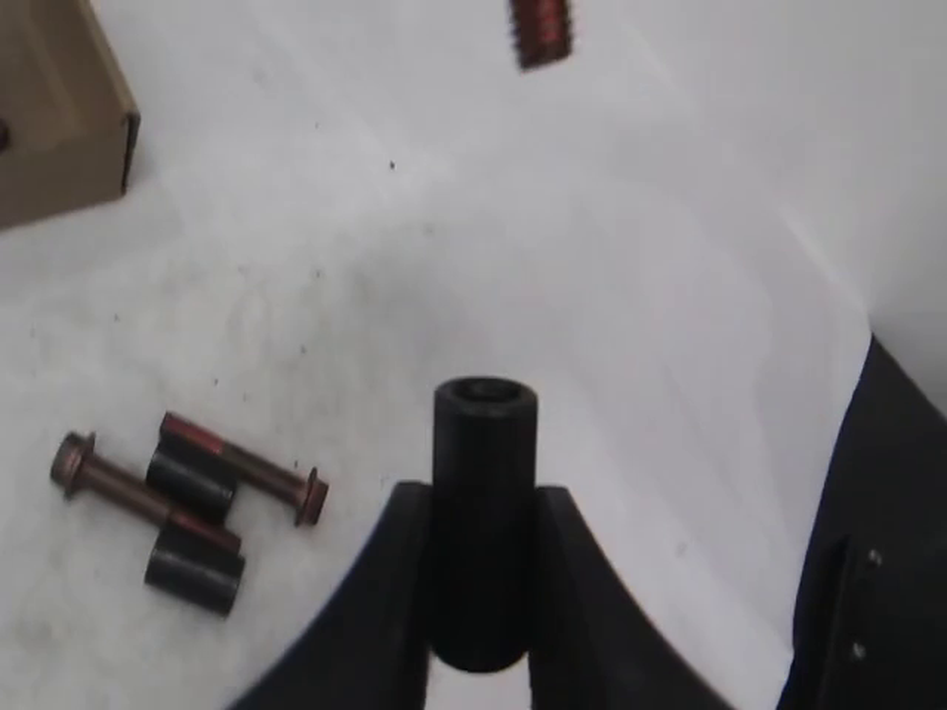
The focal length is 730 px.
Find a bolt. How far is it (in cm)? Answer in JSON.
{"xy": [307, 494], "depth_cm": 25.9}
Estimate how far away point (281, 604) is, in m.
0.244
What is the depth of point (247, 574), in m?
0.245
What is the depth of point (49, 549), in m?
0.226
